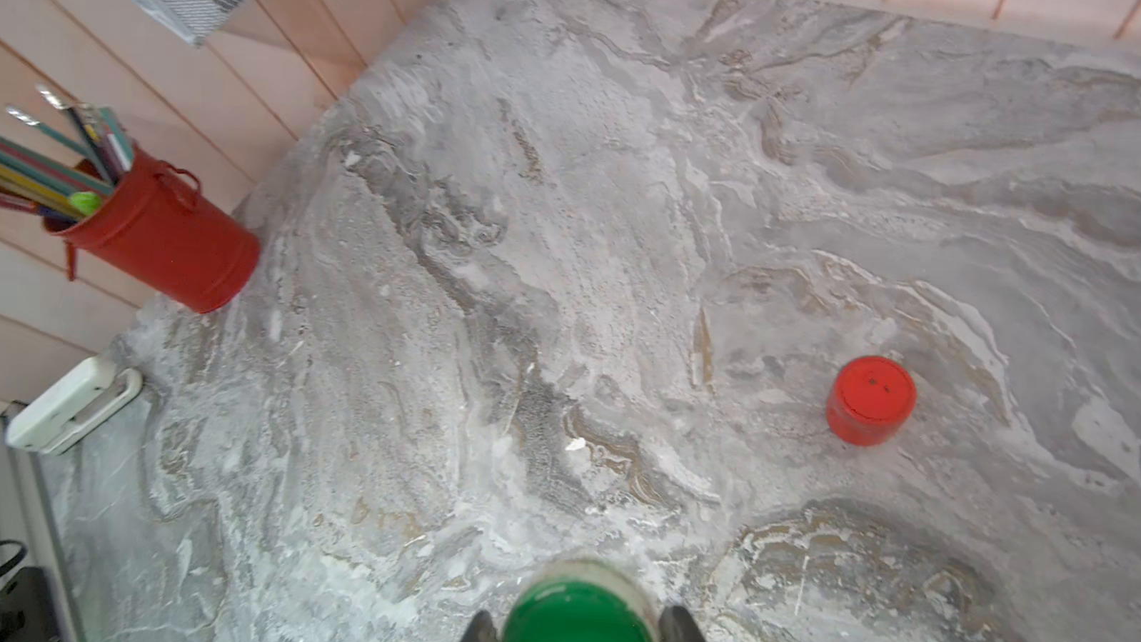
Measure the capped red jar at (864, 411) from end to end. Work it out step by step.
Actual size ≈ 4.3 cm
Endpoints: (848, 442), (892, 361)
Apparent size = √((892 - 848)² + (442 - 361)²) = 92 px
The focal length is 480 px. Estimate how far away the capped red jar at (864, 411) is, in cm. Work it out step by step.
Depth = focal length · actual size / apparent size = 480 · 4.3 / 92 = 22.4 cm
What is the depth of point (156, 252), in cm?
40.6
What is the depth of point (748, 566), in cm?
24.2
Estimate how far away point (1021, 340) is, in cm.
24.3
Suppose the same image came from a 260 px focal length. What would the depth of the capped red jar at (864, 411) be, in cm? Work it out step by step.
Depth = focal length · actual size / apparent size = 260 · 4.3 / 92 = 12.2 cm
